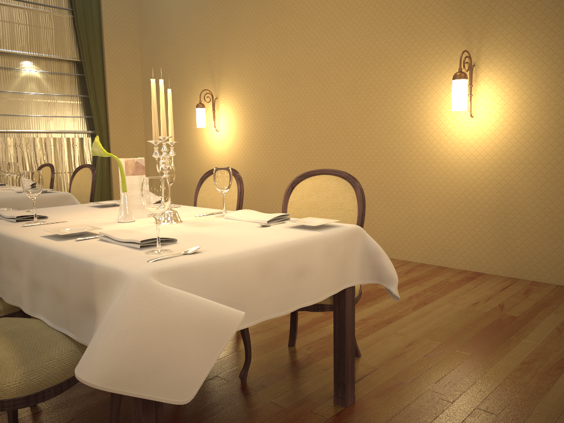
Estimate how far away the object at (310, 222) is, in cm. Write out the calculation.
Edge pixels: (289, 218), (338, 221)
Actual size ≈ 19.1 cm
Apparent size = √((338 - 289)² + (221 - 218)²) = 49 px
Focal length ≈ 490 px
Depth = focal length · actual size / apparent size = 490 · 19.1 / 49 = 191.0 cm
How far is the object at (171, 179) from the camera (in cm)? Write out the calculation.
Edge pixels: (166, 164), (175, 207)
Actual size ≈ 23.8 cm
Apparent size = √((175 - 166)² + (207 - 164)²) = 44 px
Depth = focal length · actual size / apparent size = 490 · 23.8 / 44 = 265.0 cm
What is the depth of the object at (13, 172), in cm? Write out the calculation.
Edge pixels: (13, 162), (14, 181)
Actual size ≈ 16.2 cm
Apparent size = √((14 - 13)² + (181 - 162)²) = 19 px
Depth = focal length · actual size / apparent size = 490 · 16.2 / 19 = 417.8 cm
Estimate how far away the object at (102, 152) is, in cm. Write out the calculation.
Edge pixels: (97, 135), (130, 222)
Actual size ≈ 39.9 cm
Apparent size = √((130 - 97)² + (222 - 135)²) = 93 px
Depth = focal length · actual size / apparent size = 490 · 39.9 / 93 = 210.2 cm
